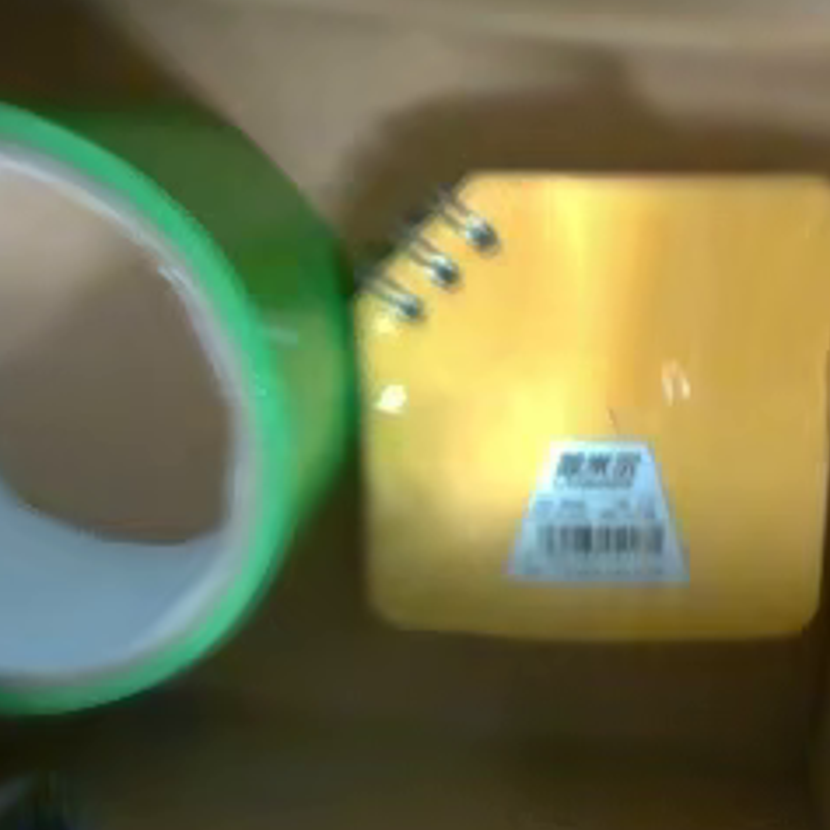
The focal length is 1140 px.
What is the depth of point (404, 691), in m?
0.225
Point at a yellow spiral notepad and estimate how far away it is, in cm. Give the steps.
Pixel: (597, 313)
Edges: (596, 639), (601, 177)
Apparent size = sqrt((601 - 596)^2 + (639 - 177)^2) = 462 px
Physical size ≈ 8.1 cm
Depth = focal length * physical size / apparent size = 1140 * 8.1 / 462 = 20.0 cm
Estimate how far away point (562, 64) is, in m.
0.190
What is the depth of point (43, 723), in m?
0.215
